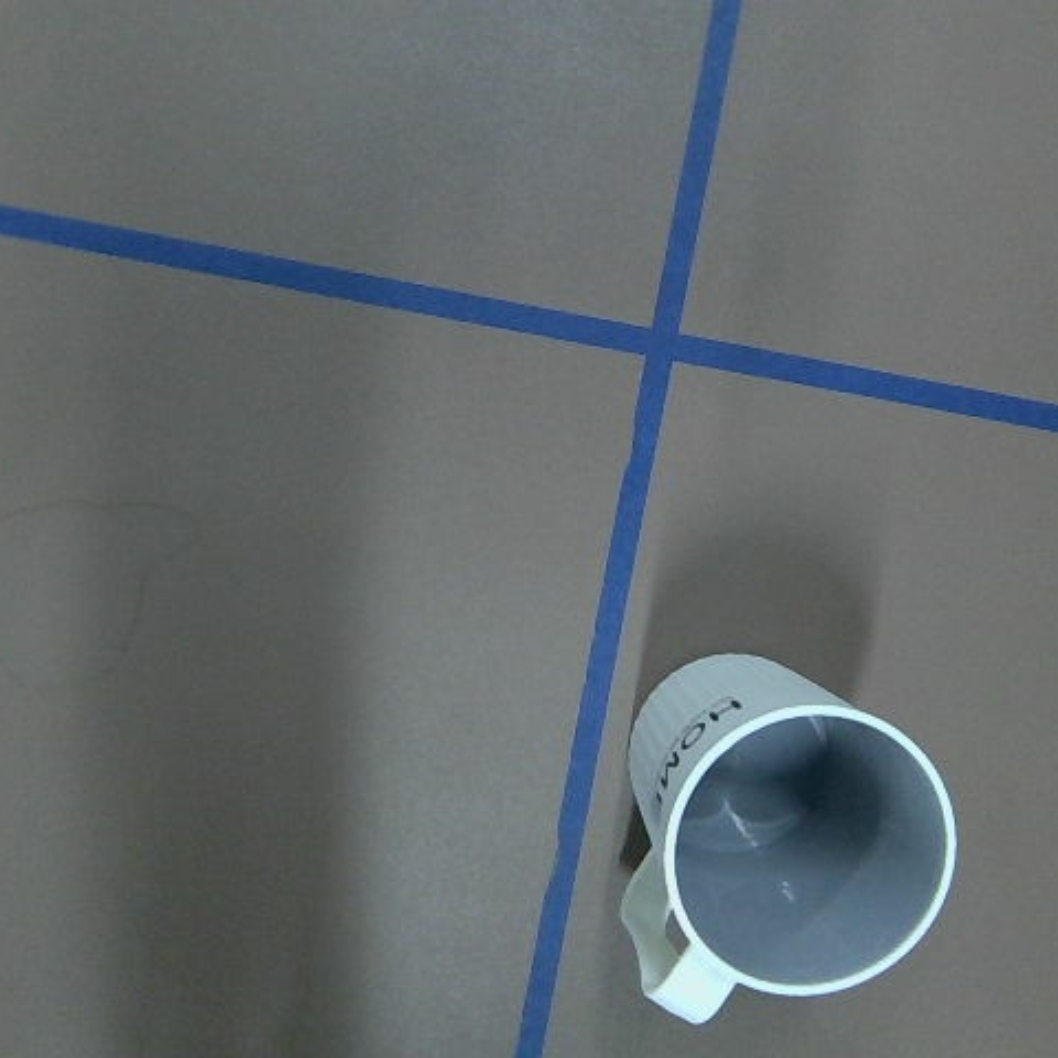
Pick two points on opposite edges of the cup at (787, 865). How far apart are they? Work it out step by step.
Physical span ≈ 9.6 cm
Endpoints: (787, 668), (787, 995)
Apparent span = 995 - 668 = 327 px
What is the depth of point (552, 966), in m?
0.377
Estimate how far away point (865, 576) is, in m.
0.374
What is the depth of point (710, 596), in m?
0.372
